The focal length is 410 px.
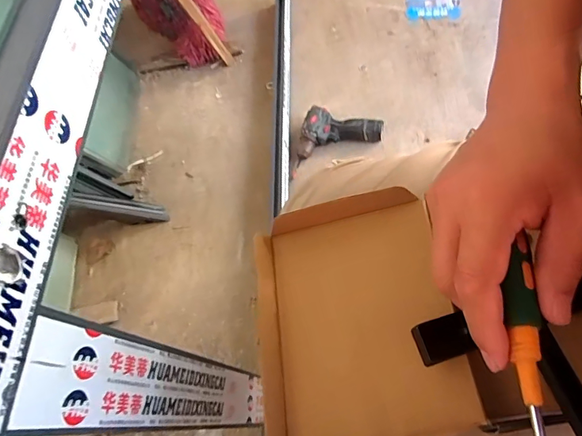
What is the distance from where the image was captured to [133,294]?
1000 mm

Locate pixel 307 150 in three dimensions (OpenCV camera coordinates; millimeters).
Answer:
(48, -171, 1050)

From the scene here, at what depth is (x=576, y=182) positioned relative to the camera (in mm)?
203

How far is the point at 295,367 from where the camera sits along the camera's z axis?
0.32 m

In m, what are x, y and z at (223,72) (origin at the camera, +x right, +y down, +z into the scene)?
(-0.189, -0.428, 1.269)

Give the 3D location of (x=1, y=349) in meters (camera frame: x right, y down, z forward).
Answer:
(-0.162, 0.076, 0.265)

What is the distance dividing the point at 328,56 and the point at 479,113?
0.48m

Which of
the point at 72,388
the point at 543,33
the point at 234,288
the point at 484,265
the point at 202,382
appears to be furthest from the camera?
the point at 234,288

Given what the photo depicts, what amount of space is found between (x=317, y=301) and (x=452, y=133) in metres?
0.82

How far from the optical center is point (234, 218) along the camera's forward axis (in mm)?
1042

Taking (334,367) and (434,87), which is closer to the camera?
(334,367)

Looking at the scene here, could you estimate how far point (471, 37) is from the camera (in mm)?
1149

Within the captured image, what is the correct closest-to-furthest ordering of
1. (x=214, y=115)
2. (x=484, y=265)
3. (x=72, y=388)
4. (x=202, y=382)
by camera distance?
(x=484, y=265) < (x=72, y=388) < (x=202, y=382) < (x=214, y=115)

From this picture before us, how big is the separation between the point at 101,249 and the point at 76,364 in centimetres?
81.8

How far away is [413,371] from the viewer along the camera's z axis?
29.8 cm

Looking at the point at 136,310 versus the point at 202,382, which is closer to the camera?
the point at 202,382

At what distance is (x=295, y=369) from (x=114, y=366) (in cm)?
14.6

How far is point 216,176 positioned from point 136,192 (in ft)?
0.73

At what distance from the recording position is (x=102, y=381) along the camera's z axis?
338mm

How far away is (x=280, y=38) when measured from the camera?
1231 millimetres

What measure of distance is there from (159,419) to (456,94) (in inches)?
39.18

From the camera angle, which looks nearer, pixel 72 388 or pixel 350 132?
pixel 72 388

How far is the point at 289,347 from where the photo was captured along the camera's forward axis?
33.1 centimetres
